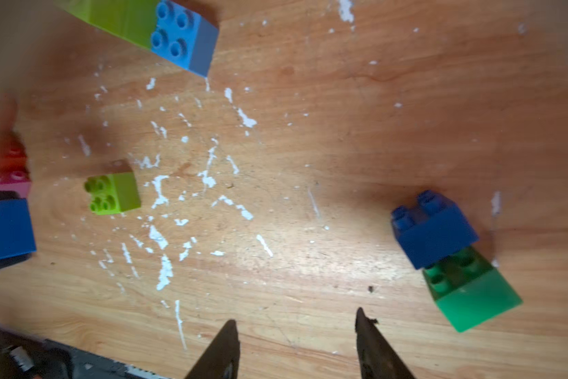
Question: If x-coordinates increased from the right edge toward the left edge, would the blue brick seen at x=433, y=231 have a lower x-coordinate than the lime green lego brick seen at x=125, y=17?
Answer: yes

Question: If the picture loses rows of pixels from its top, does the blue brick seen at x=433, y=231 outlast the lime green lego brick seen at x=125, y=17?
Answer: yes

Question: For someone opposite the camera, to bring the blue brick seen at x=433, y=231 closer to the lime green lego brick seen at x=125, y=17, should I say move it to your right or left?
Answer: right

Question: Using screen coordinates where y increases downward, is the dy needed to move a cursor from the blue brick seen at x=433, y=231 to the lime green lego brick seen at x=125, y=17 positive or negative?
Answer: negative

